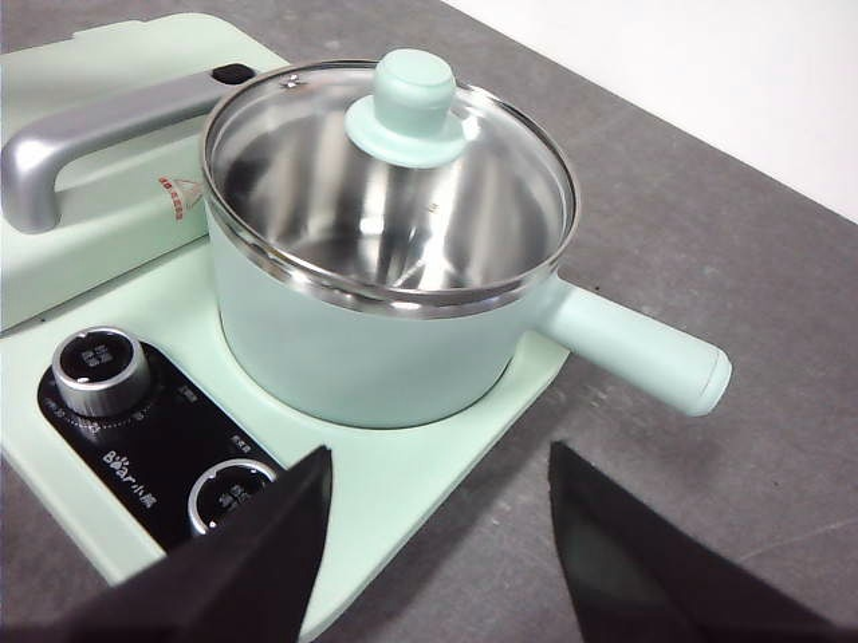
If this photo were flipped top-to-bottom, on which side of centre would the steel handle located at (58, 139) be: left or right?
left
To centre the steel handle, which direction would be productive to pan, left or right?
left
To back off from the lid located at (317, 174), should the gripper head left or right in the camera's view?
right
